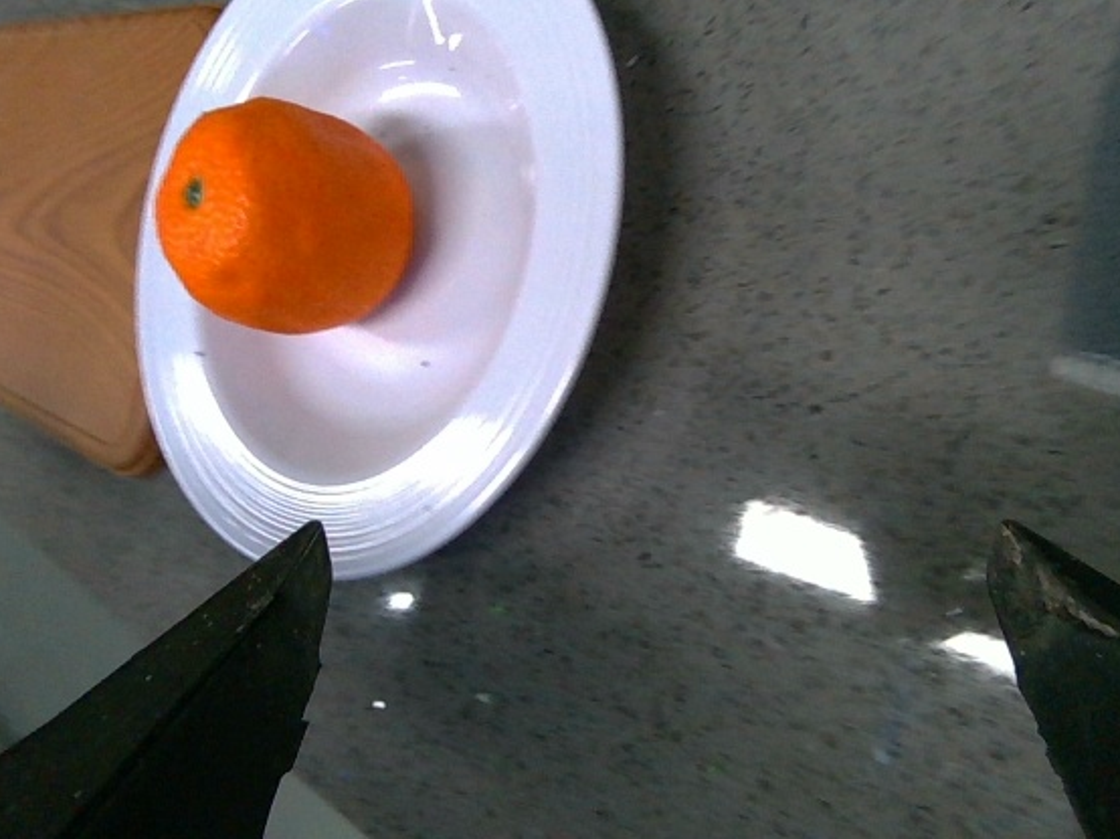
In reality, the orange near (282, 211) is 7cm wide.
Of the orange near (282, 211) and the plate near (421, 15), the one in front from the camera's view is the orange.
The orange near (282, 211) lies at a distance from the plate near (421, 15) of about 9cm.
